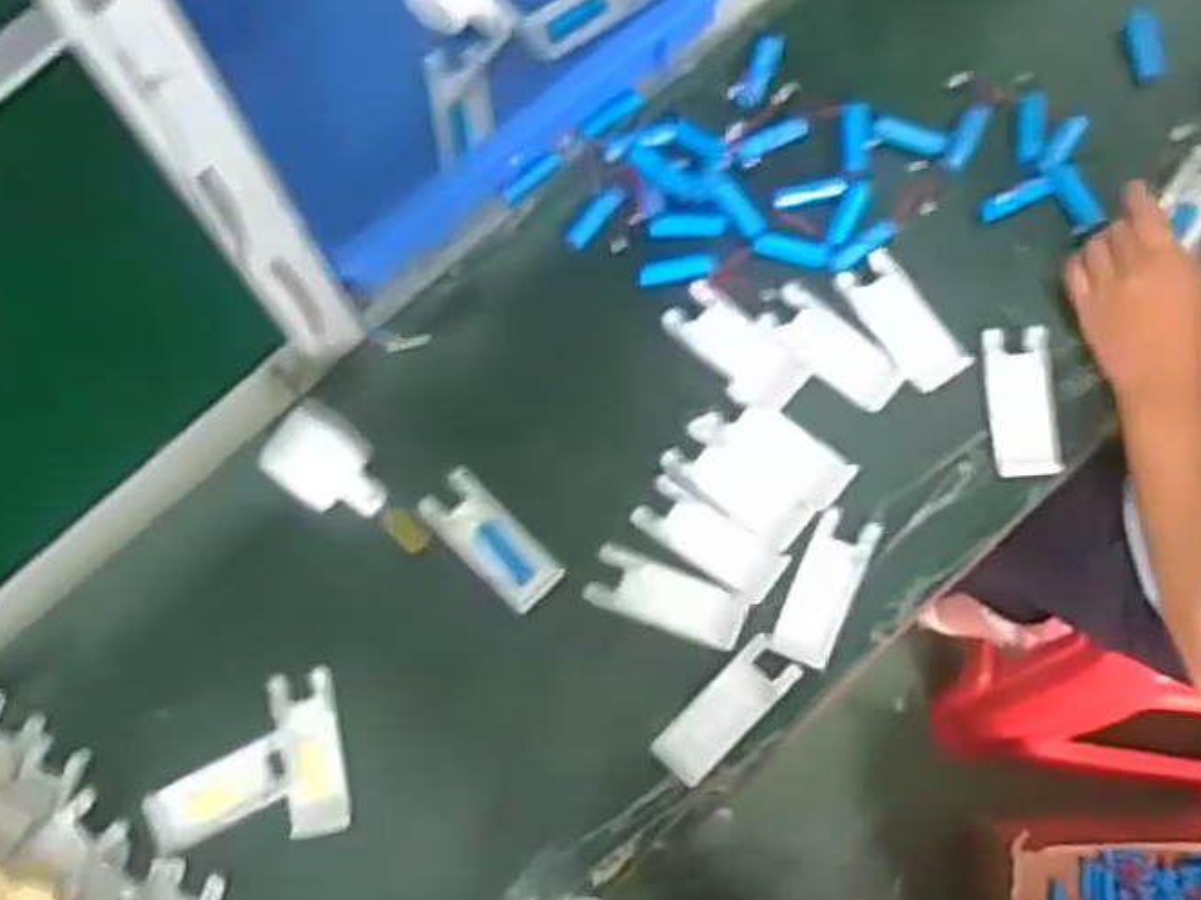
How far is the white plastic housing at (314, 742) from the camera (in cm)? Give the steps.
Opposite edges: (284, 674), (308, 839)
Physical span ≈ 11.2 cm
Span in pixels = √((308 - 284)² + (839 - 674)²) = 167 px
Focal length ≈ 1160 px
Distance from the camera = focal length · physical span / span in pixels = 1160 · 11.2 / 167 = 77.8 cm
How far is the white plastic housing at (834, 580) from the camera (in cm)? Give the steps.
Opposite edges: (838, 509), (777, 655)
Physical span ≈ 10.6 cm
Span in pixels = √((838 - 777)² + (655 - 509)²) = 158 px
Distance from the camera = focal length · physical span / span in pixels = 1160 · 10.6 / 158 = 77.8 cm
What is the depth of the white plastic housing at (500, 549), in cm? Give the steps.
Opposite edges: (446, 478), (554, 589)
Physical span ≈ 10.6 cm
Span in pixels = √((554 - 446)² + (589 - 478)²) = 155 px
Distance from the camera = focal length · physical span / span in pixels = 1160 · 10.6 / 155 = 79.3 cm
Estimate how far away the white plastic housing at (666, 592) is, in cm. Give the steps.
Opposite edges: (586, 584), (737, 642)
Physical span ≈ 10.8 cm
Span in pixels = √((737 - 586)² + (642 - 584)²) = 162 px
Distance from the camera = focal length · physical span / span in pixels = 1160 · 10.8 / 162 = 77.3 cm
